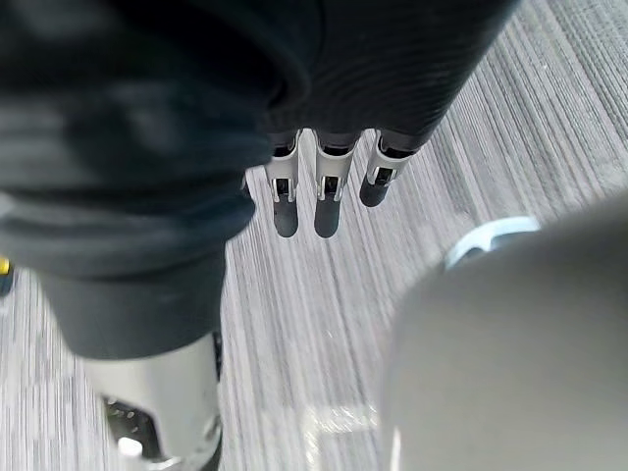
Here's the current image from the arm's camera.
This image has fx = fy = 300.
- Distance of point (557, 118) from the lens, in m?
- Approximately 0.458 metres
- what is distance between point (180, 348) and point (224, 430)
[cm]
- Approximately 68.8 centimetres
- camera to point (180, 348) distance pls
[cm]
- Approximately 6.1 centimetres
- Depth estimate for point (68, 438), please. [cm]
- Approximately 85.2 centimetres
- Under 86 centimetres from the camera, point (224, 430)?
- Yes
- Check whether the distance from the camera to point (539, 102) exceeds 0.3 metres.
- Yes
